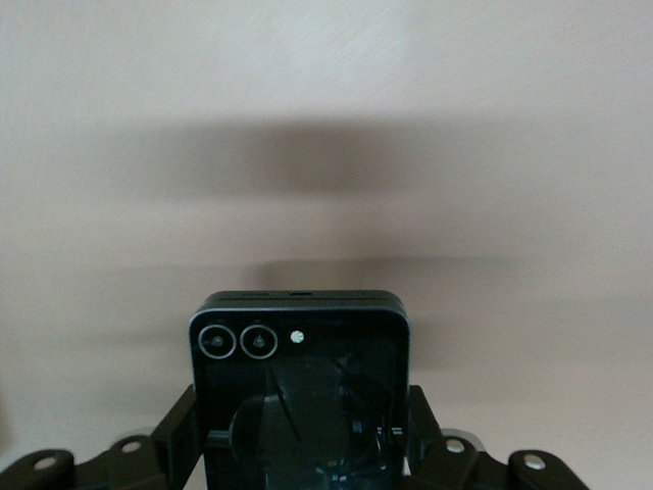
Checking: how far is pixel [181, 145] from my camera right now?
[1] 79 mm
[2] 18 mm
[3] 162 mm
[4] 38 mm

3

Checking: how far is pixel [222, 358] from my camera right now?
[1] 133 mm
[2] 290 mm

1

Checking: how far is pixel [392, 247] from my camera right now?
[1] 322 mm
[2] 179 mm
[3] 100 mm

2

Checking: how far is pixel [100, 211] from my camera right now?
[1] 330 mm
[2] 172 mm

2

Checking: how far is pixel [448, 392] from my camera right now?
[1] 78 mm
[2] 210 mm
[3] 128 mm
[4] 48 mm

2

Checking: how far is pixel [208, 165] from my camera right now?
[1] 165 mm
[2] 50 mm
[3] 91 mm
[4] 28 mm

1

